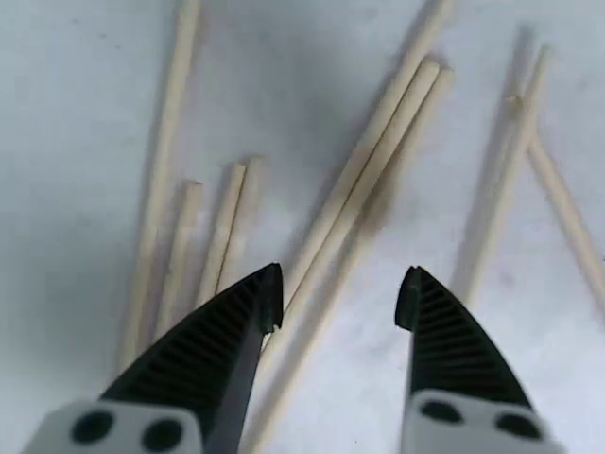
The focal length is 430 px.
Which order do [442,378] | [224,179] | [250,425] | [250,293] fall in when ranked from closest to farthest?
1. [442,378]
2. [250,293]
3. [224,179]
4. [250,425]

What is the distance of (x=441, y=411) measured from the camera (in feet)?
0.249

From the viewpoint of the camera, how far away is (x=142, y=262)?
0.476 ft

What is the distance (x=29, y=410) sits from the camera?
16.2 cm

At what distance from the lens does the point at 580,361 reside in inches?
6.04

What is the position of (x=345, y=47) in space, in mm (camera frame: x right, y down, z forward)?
(10, -55, 130)

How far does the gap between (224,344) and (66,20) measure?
10.9 cm

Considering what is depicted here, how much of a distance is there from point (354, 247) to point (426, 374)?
62 millimetres

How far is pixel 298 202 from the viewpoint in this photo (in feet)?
0.461

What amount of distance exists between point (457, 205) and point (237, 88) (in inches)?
3.14

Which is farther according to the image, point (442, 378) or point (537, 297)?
point (537, 297)

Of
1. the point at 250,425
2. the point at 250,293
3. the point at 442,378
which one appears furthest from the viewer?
the point at 250,425

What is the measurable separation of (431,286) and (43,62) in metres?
0.134

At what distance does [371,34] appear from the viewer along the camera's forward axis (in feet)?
0.424

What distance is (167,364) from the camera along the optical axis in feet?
0.297

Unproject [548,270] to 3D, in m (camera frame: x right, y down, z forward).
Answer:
(0.080, 0.014, 0.145)

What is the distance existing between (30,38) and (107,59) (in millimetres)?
24

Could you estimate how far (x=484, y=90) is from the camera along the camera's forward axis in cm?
13.2

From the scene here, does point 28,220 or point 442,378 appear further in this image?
point 28,220

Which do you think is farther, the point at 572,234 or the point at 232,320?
the point at 572,234

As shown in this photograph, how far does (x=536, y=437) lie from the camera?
71 millimetres

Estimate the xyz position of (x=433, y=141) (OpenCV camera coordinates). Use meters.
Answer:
(0.038, -0.027, 0.136)
